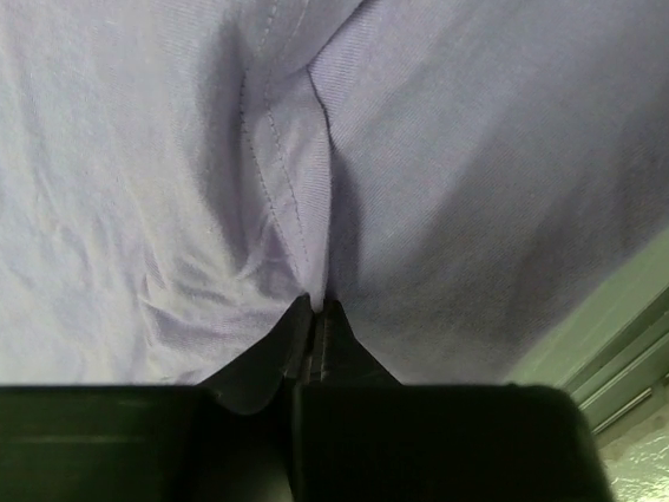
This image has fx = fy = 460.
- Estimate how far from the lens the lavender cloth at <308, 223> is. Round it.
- 13 cm
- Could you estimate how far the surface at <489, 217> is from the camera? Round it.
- 12 cm
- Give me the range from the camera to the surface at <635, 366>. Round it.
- 13 cm
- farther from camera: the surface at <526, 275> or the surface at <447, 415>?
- the surface at <526, 275>
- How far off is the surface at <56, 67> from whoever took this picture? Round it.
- 14 cm
